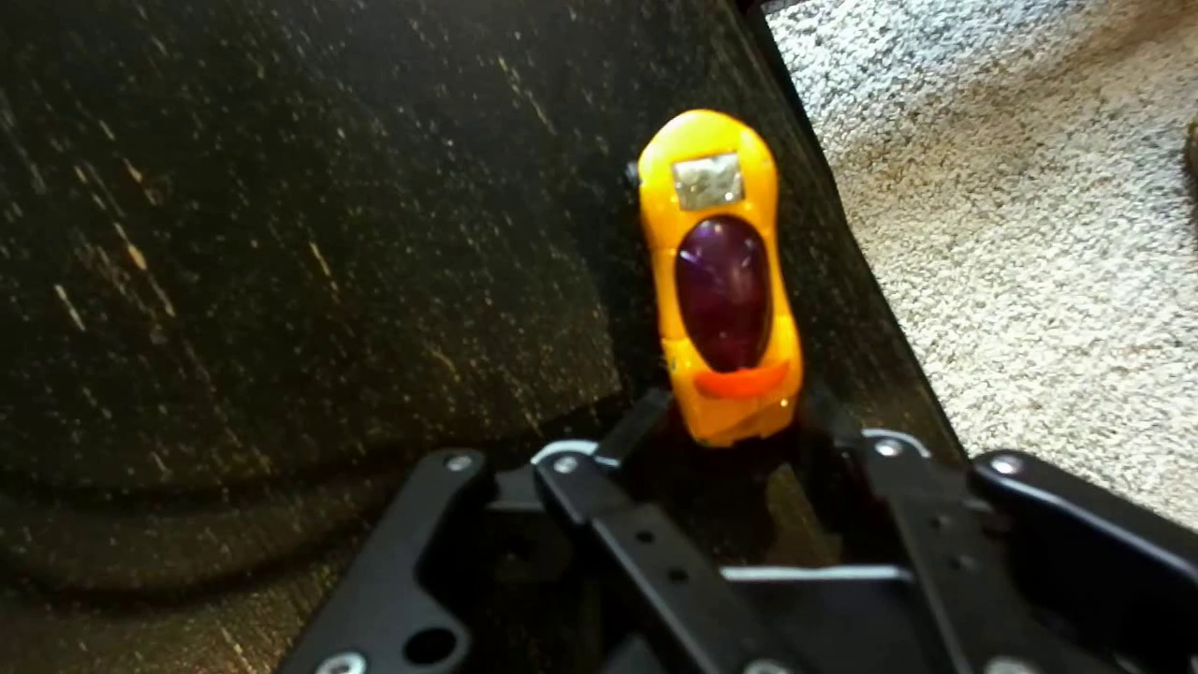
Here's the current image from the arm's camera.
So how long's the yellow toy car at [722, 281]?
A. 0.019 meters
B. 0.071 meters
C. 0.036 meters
B
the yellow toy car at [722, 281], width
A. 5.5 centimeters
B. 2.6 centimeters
B
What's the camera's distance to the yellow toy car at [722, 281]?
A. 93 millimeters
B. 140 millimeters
B
